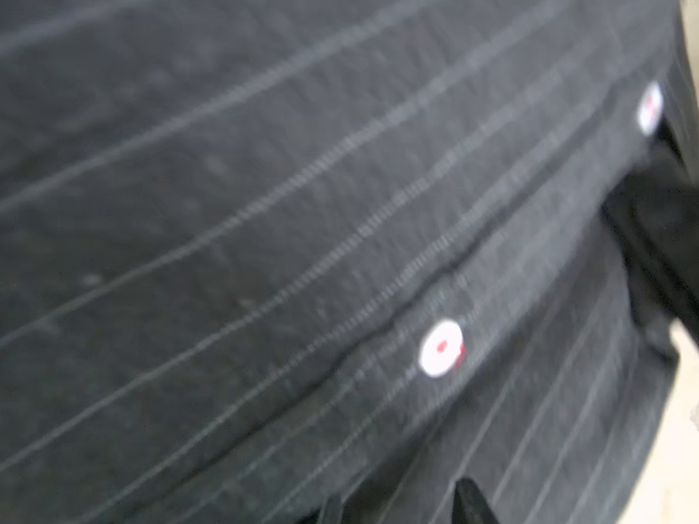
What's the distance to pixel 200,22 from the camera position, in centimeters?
6.0

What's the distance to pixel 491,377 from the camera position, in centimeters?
11.5

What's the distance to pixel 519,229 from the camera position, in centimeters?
10.4

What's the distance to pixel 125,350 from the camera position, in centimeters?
6.8

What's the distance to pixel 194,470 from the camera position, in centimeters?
7.7

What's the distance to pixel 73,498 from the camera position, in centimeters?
7.0

